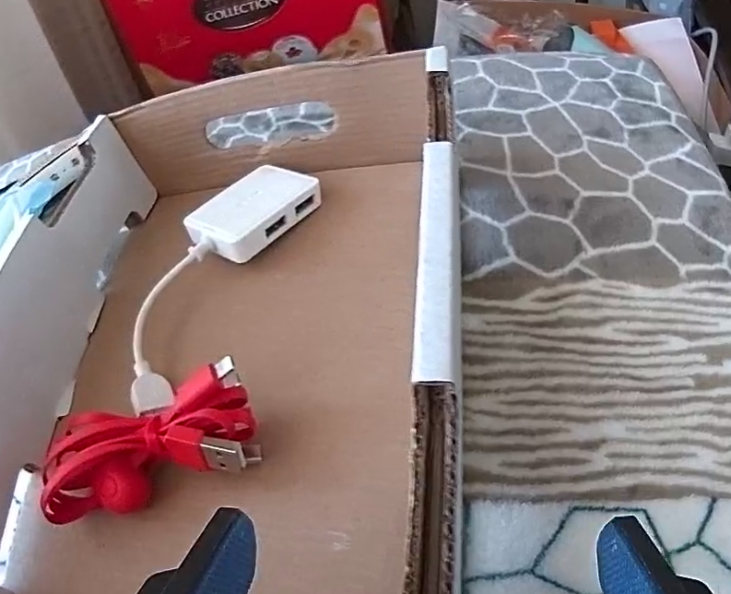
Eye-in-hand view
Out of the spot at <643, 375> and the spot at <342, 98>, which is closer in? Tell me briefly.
Going with the spot at <643, 375>.
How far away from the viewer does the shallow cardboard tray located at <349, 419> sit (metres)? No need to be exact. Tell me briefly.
Maybe 0.19 metres.
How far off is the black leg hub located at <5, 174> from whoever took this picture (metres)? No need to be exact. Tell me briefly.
No black leg hub in view, so I can't say.
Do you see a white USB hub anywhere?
Yes.
